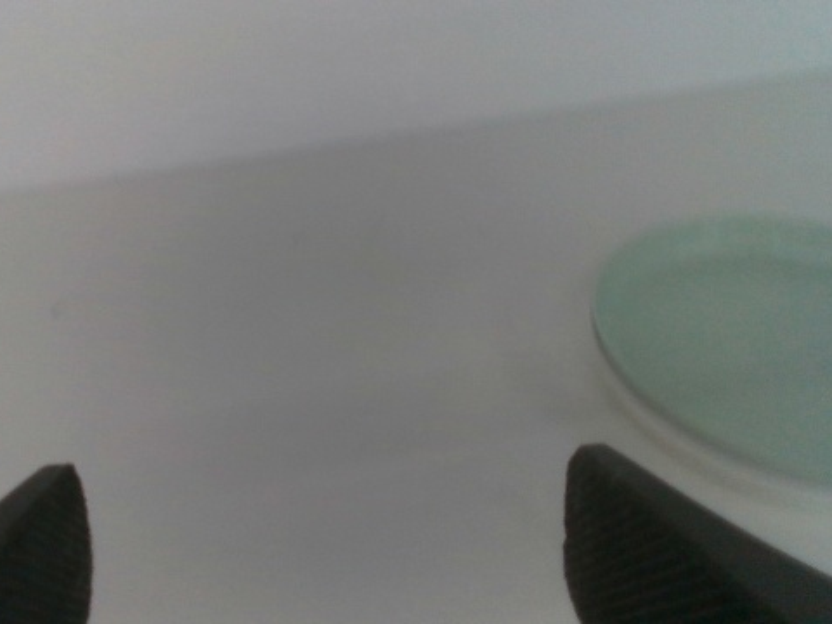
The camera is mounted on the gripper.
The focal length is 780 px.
Question: Which side would I find the mint green bowl @ 728,302 on relative to my fingers, left or right?
Answer: right

Question: fingertips to the mint green bowl @ 728,302, forward component along the gripper's pointing direction only, in cm?
Answer: 32.1cm

